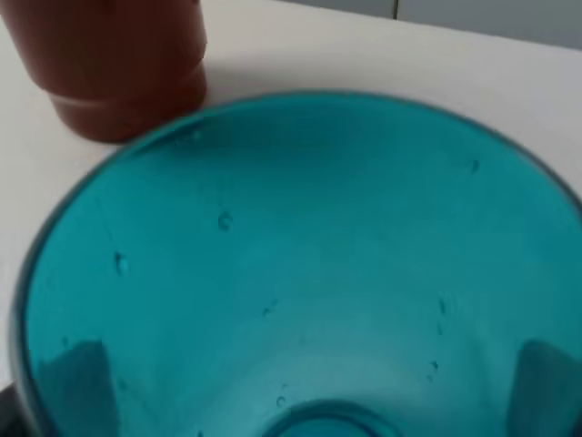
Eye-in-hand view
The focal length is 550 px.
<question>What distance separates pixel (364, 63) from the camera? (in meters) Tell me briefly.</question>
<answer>In camera coordinates, pixel (364, 63) has a depth of 0.267m.</answer>
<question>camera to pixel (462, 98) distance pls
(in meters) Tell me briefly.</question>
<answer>The image puts pixel (462, 98) at a depth of 0.246m.</answer>
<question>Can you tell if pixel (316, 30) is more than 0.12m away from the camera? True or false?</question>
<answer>True.</answer>
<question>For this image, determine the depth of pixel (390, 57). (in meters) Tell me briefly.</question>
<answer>From the viewpoint of this photo, pixel (390, 57) is 0.268m away.</answer>
